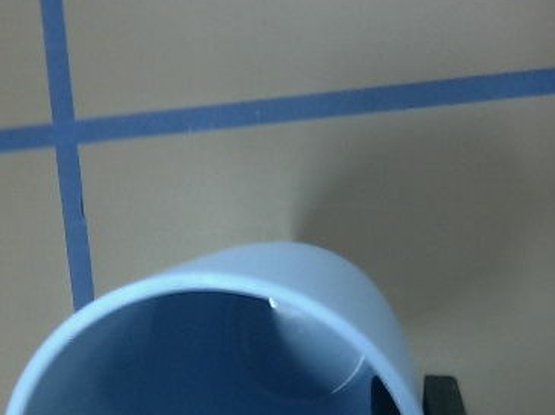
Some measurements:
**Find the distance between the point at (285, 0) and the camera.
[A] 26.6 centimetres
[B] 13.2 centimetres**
A

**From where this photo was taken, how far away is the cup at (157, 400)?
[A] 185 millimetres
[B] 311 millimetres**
A

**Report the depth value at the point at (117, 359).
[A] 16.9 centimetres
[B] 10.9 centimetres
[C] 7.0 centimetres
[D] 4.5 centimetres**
A

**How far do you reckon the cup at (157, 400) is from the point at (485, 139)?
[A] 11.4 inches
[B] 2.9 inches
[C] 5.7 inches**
C

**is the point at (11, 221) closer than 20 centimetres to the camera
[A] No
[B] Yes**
A

